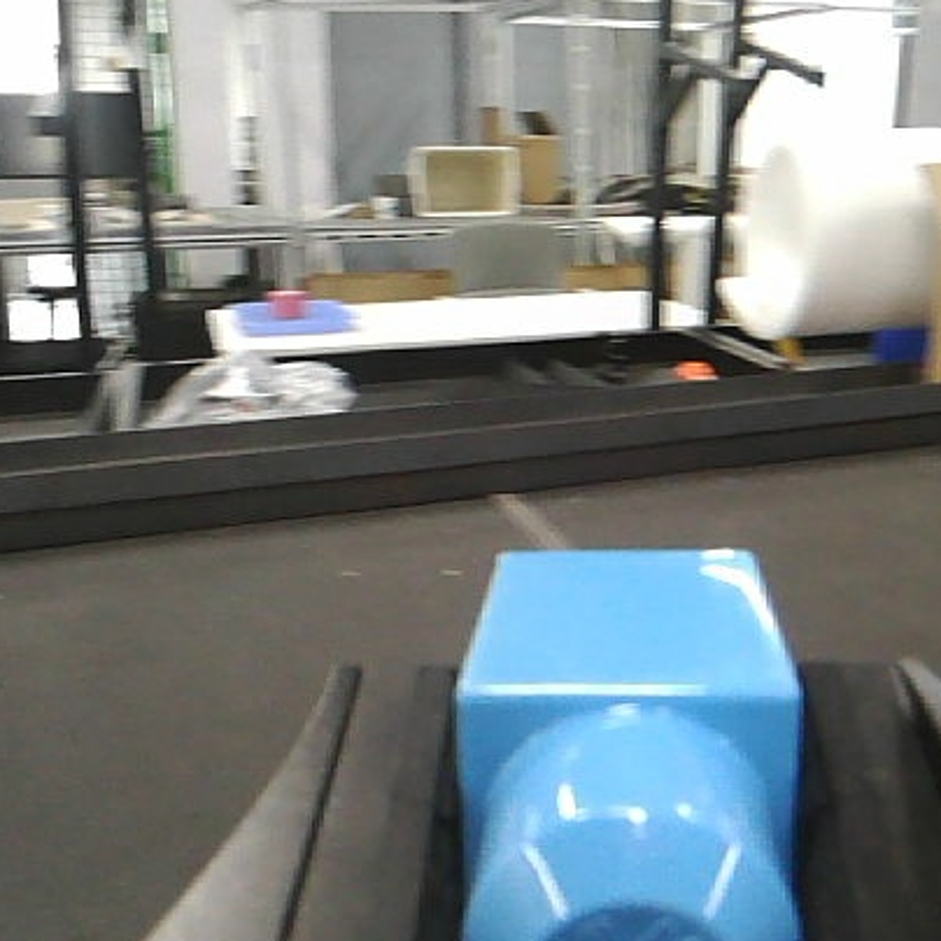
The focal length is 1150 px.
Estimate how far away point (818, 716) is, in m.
0.103
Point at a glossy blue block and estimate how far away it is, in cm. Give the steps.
Position in the image: (630, 699)
Edges: (465, 792), (796, 788)
Apparent size = √((796 − 465)² + (792 − 788)²) = 331 px
Actual size ≈ 2.8 cm
Depth = focal length × actual size ÷ apparent size = 1150 × 2.8 ÷ 331 = 9.7 cm
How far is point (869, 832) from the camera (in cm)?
9.1
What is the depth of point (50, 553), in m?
1.106
